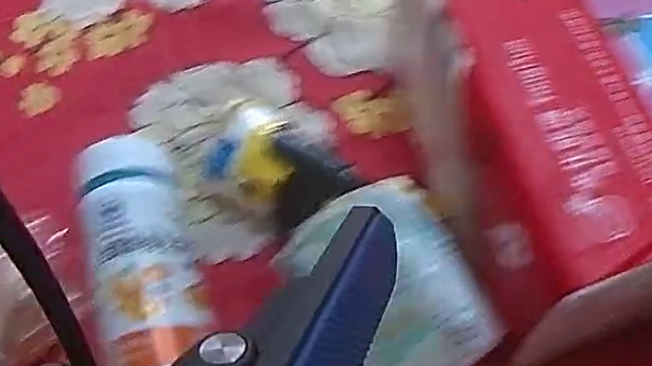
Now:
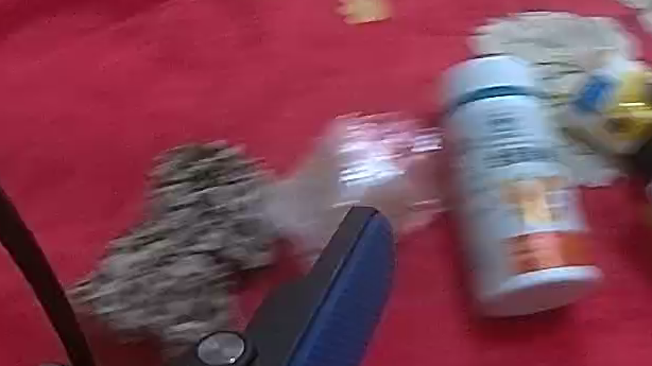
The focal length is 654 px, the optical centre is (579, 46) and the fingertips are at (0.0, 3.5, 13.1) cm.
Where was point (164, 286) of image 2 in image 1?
out of view
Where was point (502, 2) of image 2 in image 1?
[162, 64]
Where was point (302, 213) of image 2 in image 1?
out of view
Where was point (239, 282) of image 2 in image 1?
out of view
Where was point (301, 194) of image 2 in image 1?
out of view
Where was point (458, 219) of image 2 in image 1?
[99, 315]
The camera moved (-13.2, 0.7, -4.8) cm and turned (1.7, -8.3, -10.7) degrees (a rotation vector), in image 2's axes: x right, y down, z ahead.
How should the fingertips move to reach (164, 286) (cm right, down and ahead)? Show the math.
Same point in image 1: out of view, so can't triangulate
Estimated depth: about 18.7 cm
Right of the camera: about -14.8 cm
Down from the camera: about 8.6 cm
Offset = (right, down, depth) - fingertips = (-14.8, 8.6, 18.7) - (0.0, 3.5, 13.1) = (-14.8, 5.1, 5.6) cm
Between the fingers? no
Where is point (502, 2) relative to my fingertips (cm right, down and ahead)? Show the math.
Same point in image 1: (162, 64)
Lens distortion: too large to triangulate
Estimated depth: about 37.3 cm
Right of the camera = (x - centre x) * depth / focal length = (502 - 579) * 37.3 / 654 = -4.4 cm
Down from the camera = (y - centre y) * depth / focal length = (2 - 46) * 37.3 / 654 = -2.5 cm
Offset = (right, down, depth) - fingertips = (-4.4, -2.5, 37.3) - (0.0, 3.5, 13.1) = (-4.4, -6.0, 24.2) cm
Between the fingers? no
